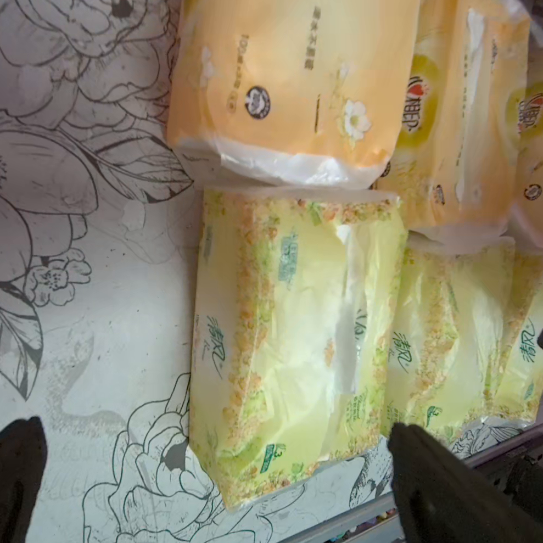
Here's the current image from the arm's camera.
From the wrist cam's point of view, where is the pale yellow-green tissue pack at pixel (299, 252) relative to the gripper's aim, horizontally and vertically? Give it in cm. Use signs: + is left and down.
-3.2, -1.5
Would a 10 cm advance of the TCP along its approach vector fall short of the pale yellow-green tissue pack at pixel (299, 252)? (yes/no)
No
